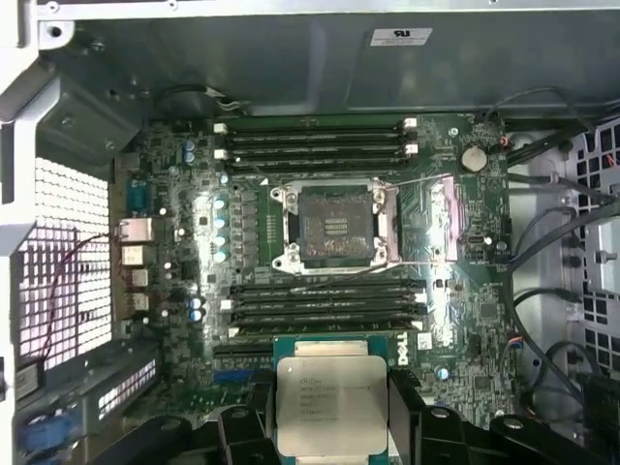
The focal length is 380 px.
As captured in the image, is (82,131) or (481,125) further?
(481,125)

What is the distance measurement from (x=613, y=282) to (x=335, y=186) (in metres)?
0.195

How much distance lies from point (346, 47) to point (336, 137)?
10.4 centimetres

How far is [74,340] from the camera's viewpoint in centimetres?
22.3

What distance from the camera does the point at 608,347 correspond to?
293 mm

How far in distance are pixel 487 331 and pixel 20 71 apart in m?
0.340

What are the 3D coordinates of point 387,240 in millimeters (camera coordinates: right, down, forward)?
(61, 3, 305)

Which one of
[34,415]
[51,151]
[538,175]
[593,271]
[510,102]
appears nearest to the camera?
[34,415]

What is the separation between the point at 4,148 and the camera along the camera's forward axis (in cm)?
17.2

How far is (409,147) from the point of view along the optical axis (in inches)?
11.64

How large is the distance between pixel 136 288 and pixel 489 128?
31.1 centimetres

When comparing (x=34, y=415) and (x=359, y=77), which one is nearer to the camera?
(x=34, y=415)

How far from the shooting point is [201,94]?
0.268 meters

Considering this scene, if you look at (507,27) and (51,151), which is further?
(51,151)

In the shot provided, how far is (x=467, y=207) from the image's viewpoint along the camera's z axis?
31.4cm

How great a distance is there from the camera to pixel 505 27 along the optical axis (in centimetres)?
18.3

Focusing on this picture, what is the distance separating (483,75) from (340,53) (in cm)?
10.2

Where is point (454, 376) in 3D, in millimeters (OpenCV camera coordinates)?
(117, 113, 309)

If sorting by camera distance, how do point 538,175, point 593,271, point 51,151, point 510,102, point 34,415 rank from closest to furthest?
point 34,415 < point 51,151 < point 593,271 < point 510,102 < point 538,175

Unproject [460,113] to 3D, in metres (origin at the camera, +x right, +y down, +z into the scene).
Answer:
(0.125, -0.102, 0.316)

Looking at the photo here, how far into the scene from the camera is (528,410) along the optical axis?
307 millimetres

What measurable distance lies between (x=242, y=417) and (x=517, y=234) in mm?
302

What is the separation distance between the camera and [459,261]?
0.312 meters
